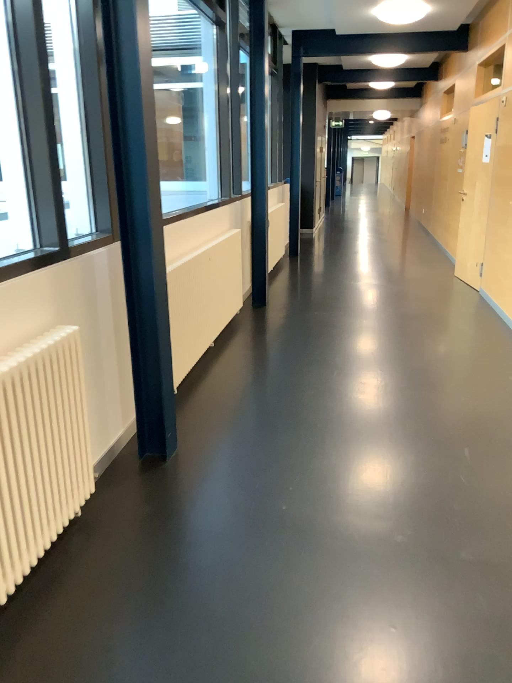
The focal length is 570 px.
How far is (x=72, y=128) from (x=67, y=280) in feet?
2.17

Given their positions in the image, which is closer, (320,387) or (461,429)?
(461,429)

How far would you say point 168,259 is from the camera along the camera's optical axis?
3717 mm

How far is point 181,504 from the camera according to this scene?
251 cm

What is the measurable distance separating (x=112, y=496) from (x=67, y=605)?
0.66 metres

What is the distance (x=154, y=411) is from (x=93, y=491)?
473 mm

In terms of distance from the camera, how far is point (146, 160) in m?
2.52

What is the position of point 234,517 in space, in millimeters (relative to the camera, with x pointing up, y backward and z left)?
(-780, -2404, 86)

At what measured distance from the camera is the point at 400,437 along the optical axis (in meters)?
3.07

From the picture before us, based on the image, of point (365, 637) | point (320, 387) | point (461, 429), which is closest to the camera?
point (365, 637)

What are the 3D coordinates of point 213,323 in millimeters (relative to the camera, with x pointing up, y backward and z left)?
(92, -4660, 343)

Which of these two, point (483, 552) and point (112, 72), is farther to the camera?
point (112, 72)

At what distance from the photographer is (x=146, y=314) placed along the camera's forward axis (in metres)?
2.69

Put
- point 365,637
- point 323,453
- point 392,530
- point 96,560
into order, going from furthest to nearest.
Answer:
point 323,453 > point 392,530 > point 96,560 > point 365,637

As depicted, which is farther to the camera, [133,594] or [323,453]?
[323,453]

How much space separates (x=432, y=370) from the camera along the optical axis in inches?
157

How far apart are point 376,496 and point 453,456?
1.90 feet

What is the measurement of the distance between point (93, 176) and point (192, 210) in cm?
144

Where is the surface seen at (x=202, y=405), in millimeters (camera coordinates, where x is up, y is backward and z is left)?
(-445, -3521, 325)

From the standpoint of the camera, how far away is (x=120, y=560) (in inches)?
84.6

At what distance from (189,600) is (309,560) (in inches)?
18.8

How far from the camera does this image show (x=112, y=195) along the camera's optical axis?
2.83 metres

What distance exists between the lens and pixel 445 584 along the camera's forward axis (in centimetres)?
202
